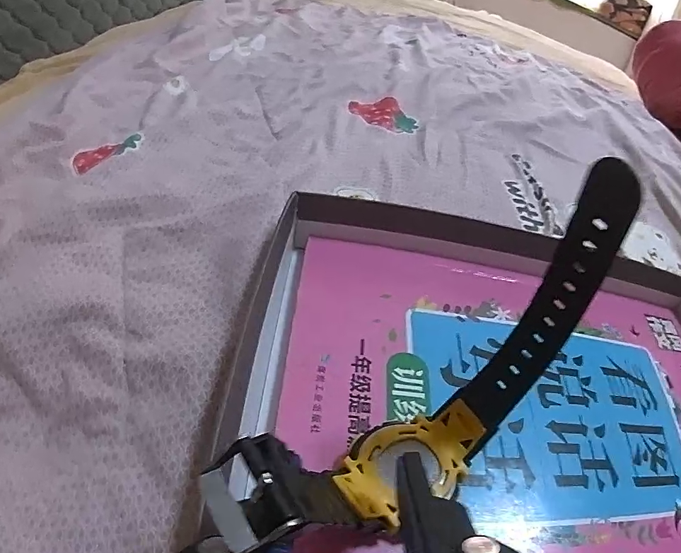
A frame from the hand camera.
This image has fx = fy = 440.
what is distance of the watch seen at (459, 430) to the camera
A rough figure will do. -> Approximately 0.15 m
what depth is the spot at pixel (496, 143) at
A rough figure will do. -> Approximately 0.42 m
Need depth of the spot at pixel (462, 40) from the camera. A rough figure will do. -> Approximately 0.75 m
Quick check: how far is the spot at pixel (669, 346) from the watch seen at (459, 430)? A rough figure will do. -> Approximately 0.20 m
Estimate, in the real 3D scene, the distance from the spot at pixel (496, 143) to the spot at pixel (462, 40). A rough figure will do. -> Approximately 0.48 m
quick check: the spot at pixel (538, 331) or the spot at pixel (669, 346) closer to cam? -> The spot at pixel (538, 331)
